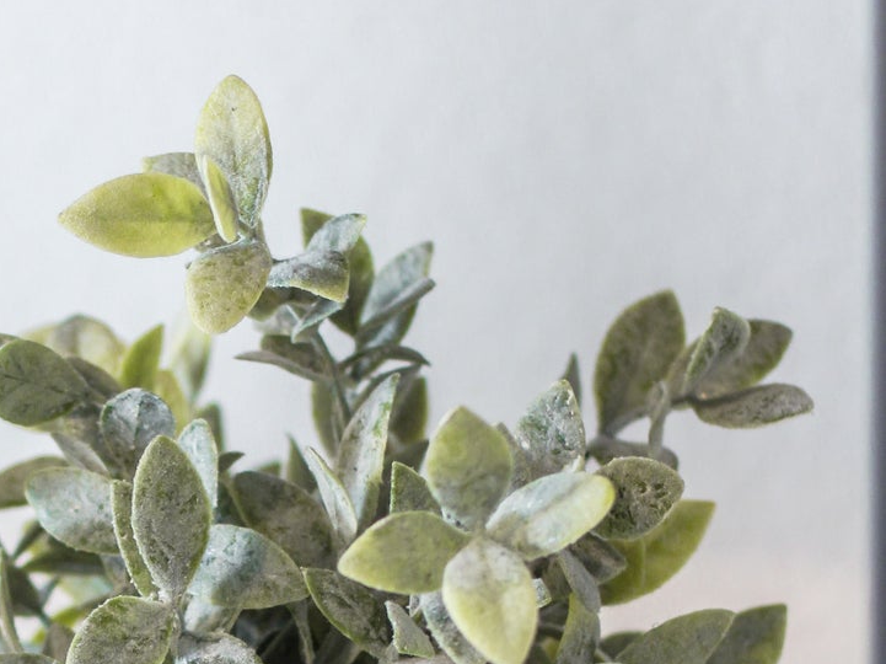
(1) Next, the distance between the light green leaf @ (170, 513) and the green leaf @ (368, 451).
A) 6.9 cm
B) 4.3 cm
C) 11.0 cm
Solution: B
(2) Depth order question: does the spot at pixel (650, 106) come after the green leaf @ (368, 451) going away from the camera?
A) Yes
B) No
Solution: A
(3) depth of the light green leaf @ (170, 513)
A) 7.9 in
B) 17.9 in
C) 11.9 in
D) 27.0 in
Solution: D
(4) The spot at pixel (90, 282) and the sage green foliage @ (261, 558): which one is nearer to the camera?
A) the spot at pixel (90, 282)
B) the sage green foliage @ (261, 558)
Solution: B
